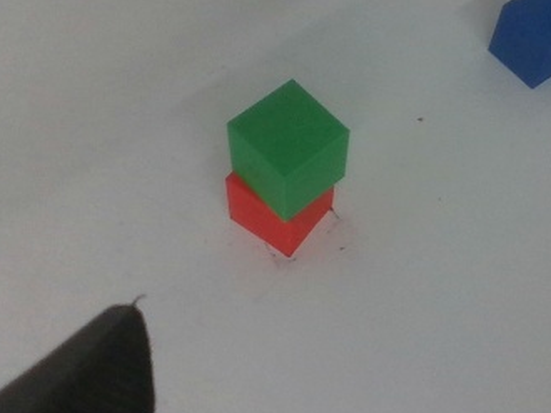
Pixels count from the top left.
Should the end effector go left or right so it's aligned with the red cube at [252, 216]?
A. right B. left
B.
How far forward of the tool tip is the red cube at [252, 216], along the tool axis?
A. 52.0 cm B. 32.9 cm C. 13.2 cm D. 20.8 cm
B.
